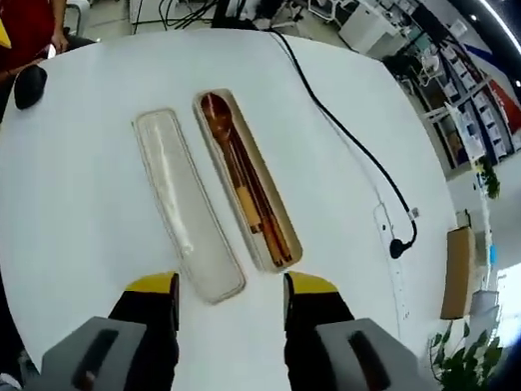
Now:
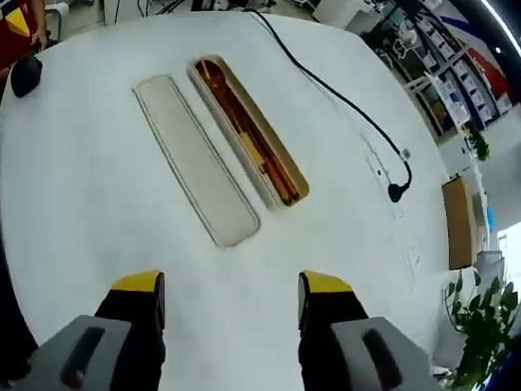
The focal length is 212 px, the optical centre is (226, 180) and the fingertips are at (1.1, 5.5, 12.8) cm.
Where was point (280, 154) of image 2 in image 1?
[279, 213]
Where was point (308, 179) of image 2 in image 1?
[303, 244]
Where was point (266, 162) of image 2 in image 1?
[263, 221]
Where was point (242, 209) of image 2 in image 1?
[228, 266]
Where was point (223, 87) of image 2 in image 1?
[227, 130]
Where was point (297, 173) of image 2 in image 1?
[293, 235]
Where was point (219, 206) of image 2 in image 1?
[206, 262]
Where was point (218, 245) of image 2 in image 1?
[200, 300]
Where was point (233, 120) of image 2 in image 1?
[232, 171]
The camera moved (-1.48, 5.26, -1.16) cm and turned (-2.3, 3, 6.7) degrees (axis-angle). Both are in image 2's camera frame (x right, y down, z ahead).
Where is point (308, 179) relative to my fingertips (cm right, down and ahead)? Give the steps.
Match in image 1: (303, 244)
Lens distortion: too large to triangulate
Depth: about 26.7 cm
Right of the camera: about 10.9 cm
Down from the camera: about -0.1 cm
Offset = (right, down, depth) - fingertips = (10.9, -0.1, 26.7) - (1.1, 5.5, 12.8) = (9.8, -5.6, 13.9) cm
Between the fingers? no
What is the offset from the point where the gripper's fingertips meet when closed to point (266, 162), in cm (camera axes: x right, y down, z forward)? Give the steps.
Match in image 1: (263, 221)
Lens distortion: small
With the camera's turn undone = (263, 221) rotated by (2.3, -3, -6.7) degrees = (255, 208)
Shift in y = 208 - 162 = 46 px
Pixels from centre = 208 - 180 = 28 px
Depth = (focal length * move down - pixels from centre * move ahead) / shift = (212 * 5.26 - 28 * (-1.16)) / 46 = (1115.12 - (-32.48)) / 46 = 1147.6 / 46 = 24.9 cm
Right of the camera = (x - centre x) * depth / focal length = (266 - 226) * 24.9 / 212 = 4.7 cm
Down from the camera = (y - centre y) * depth / focal length = (162 - 180) * 24.9 / 212 = -2.1 cm
Offset = (right, down, depth) - fingertips = (4.7, -2.1, 24.9) - (1.1, 5.5, 12.8) = (3.6, -7.6, 12.1) cm
Between the fingers? no
